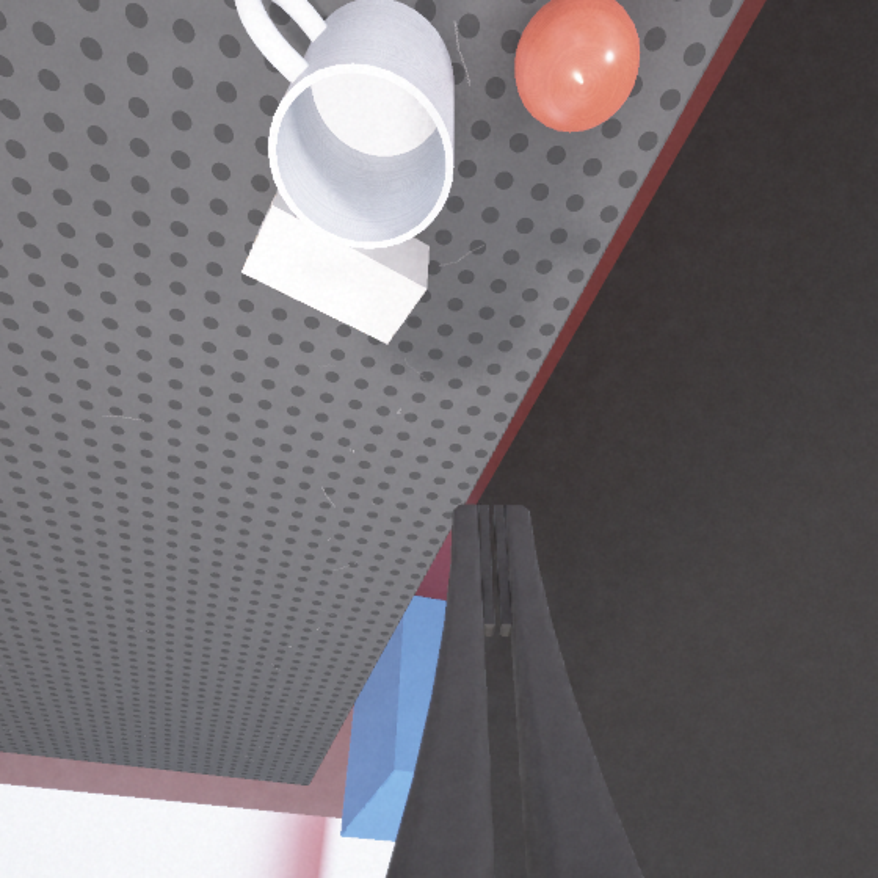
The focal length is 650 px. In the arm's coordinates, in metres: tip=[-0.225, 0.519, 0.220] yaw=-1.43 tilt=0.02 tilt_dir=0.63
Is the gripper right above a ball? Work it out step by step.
Ball: at (577, 63)
Where the gripper would land: (470, 67)
Error right in the image ≈ 0.044 m
Error up in the image ≈ 0.018 m
Image right, in the arm's axes = (cos(yaw), sin(yaw)) = (cos(-1.43), sin(-1.43)) = (0.140, -0.990)
Image up, in the arm's axes = (-sin(yaw), cos(yaw)) = (0.990, 0.140)
Move = error right * image right + error up * image up = 0.044 * (0.140, -0.990) + 0.018 * (0.990, 0.140) = (0.024, -0.041) m
New position = tip + move = (-0.225, 0.519) + (0.024, -0.041) = (-0.201, 0.478) m
Length of the move = sqrt(0.024^2 + (-0.041)^2) = 0.048 m
Lined up (within 0.02 m)? 0.048 >= 0.02, so no
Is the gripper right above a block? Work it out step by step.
Block: at (339, 273)
Where the gripper would land: (470, 67)
Error right in the image ≈ -0.070 m
Error up in the image ≈ -0.089 m
Image right, in the arm's axes = (cos(yaw), sin(yaw)) = (cos(-1.43), sin(-1.43)) = (0.140, -0.990)
Image up, in the arm's axes = (-sin(yaw), cos(yaw)) = (0.990, 0.140)
Move = error right * image right + error up * image up = -0.070 * (0.140, -0.990) + (-0.089) * (0.990, 0.140) = (-0.098, 0.057) m
New position = tip + move = (-0.225, 0.519) + (-0.098, 0.057) = (-0.323, 0.576) m
Length of the move = sqrt((-0.098)^2 + 0.057^2) = 0.113 m
Lined up (within 0.02 m)? 0.113 >= 0.02, so no
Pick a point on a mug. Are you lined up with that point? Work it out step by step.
Mug: at (359, 124)
Where the gripper would land: (470, 67)
Error right in the image ≈ -0.058 m
Error up in the image ≈ -0.026 m
Image right, in the arm's axes = (cos(yaw), sin(yaw)) = (cos(-1.43), sin(-1.43)) = (0.140, -0.990)
Image up, in the arm's axes = (-sin(yaw), cos(yaw)) = (0.990, 0.140)
Move = error right * image right + error up * image up = -0.058 * (0.140, -0.990) + (-0.026) * (0.990, 0.140) = (-0.034, 0.054) m
New position = tip + move = (-0.225, 0.519) + (-0.034, 0.054) = (-0.259, 0.573) m
Length of the move = sqrt((-0.034)^2 + 0.054^2) = 0.064 m
Lined up (within 0.02 m)? 0.064 >= 0.02, so no
